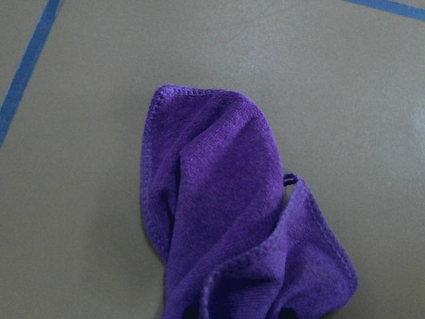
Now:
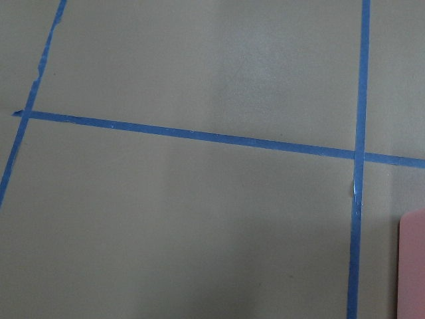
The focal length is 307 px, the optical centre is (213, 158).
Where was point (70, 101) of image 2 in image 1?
out of view
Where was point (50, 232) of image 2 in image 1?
[131, 128]
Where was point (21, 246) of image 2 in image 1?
[72, 148]
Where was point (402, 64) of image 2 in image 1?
out of view
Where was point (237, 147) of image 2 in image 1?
out of view
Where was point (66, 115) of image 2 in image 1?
out of view
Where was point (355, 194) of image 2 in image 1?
out of view
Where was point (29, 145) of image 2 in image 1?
out of view
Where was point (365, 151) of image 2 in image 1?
out of view
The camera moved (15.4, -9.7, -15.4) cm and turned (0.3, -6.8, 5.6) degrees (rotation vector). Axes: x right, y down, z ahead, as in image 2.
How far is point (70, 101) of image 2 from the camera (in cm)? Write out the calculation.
In image 1: out of view, so can't triangulate
Depth by eye ≈ 38.4 cm
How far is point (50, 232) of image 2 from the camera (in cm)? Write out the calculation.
In image 1: (131, 128)
Lens distortion: small
With the camera's turn undone = (131, 128) rotated by (-0.3, 6.8, -5.6) degrees = (167, 137)
Shift in x = 167 − 50 = 117 px
Pixels from centre = 167 − 213 = -46 px
Depth = (focal length × move right − pixels from centre × move ahead) ÷ shift = (307 × 15.4 − (-46) × (-15.4)) ÷ 117 = (4727.8 − 708.4) ÷ 117 = 4019.4 ÷ 117 = 34.4 cm
